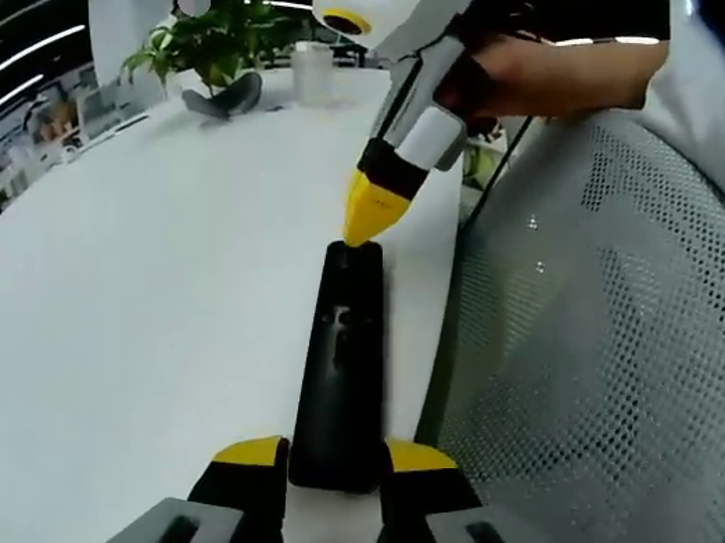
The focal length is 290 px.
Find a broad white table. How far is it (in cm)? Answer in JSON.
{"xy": [128, 310], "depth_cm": 17.7}
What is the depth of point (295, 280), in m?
0.195
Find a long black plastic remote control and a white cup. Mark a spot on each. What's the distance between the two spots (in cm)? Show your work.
Long black plastic remote control: pixel (340, 366), depth ~ 12.4 cm
White cup: pixel (311, 68), depth ~ 43.8 cm
Difference in the image plane ~ 46.0 cm
Depth difference = 43.8 - 12.4 = 31.4 cm
Total distance = sqrt(difference in the image plane**2 + depth difference**2) = sqrt(46.0**2 + 31.4**2) = 55.7 cm
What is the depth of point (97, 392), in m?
0.133
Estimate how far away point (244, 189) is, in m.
0.281
